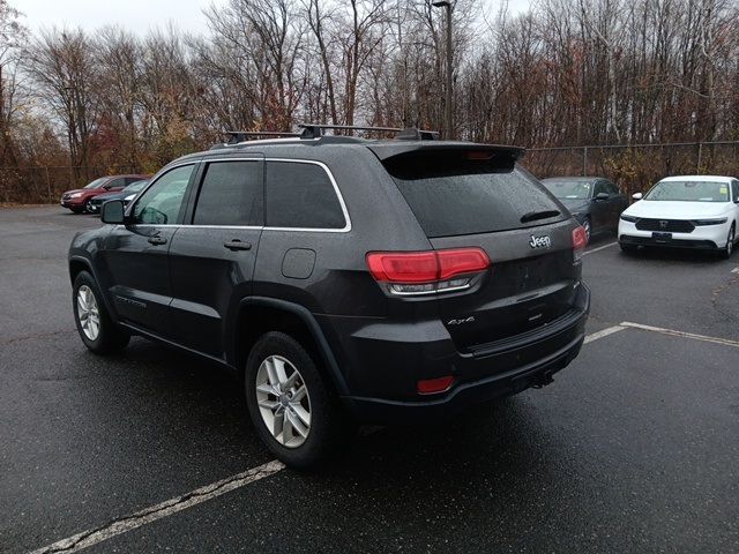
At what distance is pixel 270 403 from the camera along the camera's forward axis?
10.4ft

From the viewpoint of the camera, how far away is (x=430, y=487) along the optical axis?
2896 millimetres

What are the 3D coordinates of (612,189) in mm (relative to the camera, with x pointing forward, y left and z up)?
(13438, -5922, 2124)

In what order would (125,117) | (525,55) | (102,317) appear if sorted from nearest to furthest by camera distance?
(102,317)
(525,55)
(125,117)

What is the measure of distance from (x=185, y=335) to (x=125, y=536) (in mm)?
1431

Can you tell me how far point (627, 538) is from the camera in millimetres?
2475

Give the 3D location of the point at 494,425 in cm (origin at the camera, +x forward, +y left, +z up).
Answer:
(359, -81, -97)

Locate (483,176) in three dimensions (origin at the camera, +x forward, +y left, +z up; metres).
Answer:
(3.14, -0.65, 0.58)

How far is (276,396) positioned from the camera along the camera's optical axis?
3.11 metres

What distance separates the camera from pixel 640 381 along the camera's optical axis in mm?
4293

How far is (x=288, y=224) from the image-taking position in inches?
118

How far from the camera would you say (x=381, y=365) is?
2551mm

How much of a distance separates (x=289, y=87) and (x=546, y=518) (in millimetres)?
29542

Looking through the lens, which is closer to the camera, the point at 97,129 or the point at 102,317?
the point at 102,317

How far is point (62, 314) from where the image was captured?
6.66 meters

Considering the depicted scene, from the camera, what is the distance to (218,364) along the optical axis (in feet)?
11.4

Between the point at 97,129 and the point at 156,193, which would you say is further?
the point at 97,129

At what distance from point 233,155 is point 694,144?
58.0 feet

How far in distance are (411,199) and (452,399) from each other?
989 millimetres

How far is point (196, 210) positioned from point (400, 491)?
2193 millimetres

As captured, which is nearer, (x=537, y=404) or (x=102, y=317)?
(x=537, y=404)

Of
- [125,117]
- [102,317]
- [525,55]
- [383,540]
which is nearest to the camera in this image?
[383,540]

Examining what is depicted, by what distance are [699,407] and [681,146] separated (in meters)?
16.3
